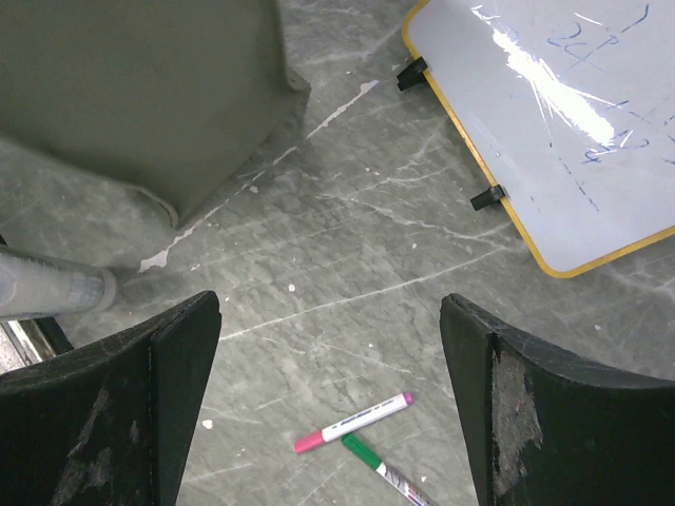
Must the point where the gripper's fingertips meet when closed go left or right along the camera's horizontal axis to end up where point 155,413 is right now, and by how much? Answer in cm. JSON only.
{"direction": "left", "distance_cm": 4.0}

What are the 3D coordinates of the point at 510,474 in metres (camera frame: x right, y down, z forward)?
(0.037, 0.050, 0.092)

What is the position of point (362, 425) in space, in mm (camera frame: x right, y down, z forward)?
(16, 167, 394)

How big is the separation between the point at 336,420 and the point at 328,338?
0.08 meters

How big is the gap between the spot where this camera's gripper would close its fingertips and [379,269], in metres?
0.27

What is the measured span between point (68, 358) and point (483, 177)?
40.4 centimetres

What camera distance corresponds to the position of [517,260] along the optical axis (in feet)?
1.34

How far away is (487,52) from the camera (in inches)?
14.89

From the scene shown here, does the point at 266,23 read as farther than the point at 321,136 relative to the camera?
No

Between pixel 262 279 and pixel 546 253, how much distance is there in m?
0.28

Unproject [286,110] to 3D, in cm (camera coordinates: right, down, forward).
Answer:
(-6.3, -14.9, 44.1)

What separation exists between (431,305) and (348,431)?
146 millimetres

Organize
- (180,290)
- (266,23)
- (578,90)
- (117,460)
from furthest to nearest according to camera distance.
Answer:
(180,290)
(578,90)
(266,23)
(117,460)

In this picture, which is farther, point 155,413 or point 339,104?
point 339,104

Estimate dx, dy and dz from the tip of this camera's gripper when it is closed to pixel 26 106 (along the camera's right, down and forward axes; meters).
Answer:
(-0.173, -0.096, 0.077)

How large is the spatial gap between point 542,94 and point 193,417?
1.222ft

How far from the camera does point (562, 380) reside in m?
0.07

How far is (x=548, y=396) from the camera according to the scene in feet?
0.25

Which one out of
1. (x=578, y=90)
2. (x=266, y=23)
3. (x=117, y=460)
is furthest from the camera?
(x=578, y=90)

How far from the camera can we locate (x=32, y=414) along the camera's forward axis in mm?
55

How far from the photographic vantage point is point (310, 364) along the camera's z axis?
1.354ft

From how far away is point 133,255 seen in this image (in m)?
0.44

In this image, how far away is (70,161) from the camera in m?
0.28

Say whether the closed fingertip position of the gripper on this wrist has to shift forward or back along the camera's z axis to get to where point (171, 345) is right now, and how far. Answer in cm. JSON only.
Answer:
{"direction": "back", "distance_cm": 4.7}

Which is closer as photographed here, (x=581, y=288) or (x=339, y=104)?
(x=581, y=288)

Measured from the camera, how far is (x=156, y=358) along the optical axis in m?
0.09

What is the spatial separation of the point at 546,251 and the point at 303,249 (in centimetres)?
23.4
